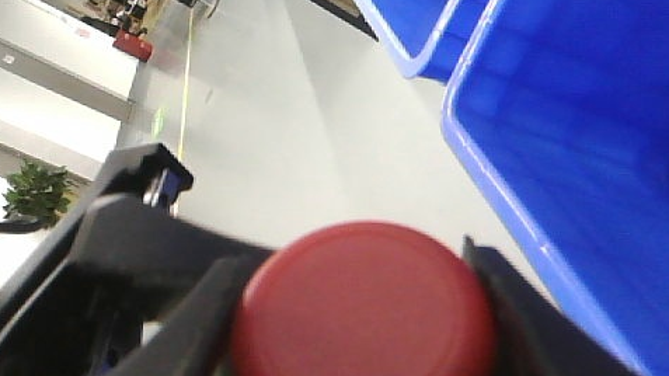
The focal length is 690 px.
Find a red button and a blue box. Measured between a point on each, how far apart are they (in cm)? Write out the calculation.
Red button: at (363, 343), depth ≈ 9.1 cm
Blue box: at (630, 146), depth ≈ 44.2 cm
Gap across the image ≈ 17.9 cm
Depth gap = 44.2 - 9.1 = 35.1 cm
Total distance = √(gap across the image² + depth gap²) = √(17.9² + 35.1²) = 39.4 cm
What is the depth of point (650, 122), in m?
0.438
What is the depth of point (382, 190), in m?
2.302
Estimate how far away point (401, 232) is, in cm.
10.3
